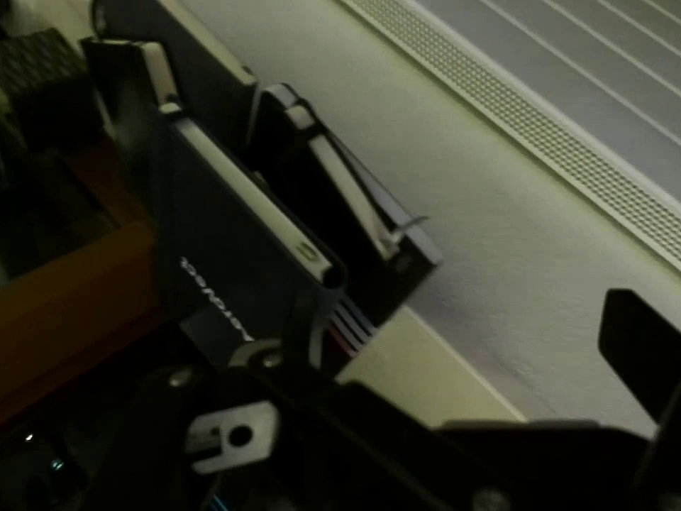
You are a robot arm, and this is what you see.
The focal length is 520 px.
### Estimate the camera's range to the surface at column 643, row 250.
37.6 centimetres.

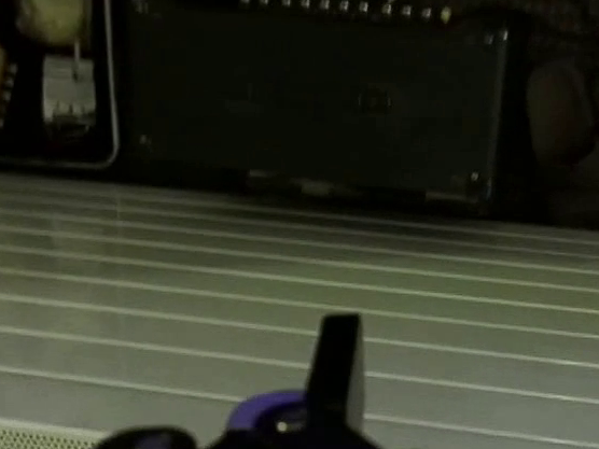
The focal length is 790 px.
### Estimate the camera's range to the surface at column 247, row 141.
102.6 centimetres.

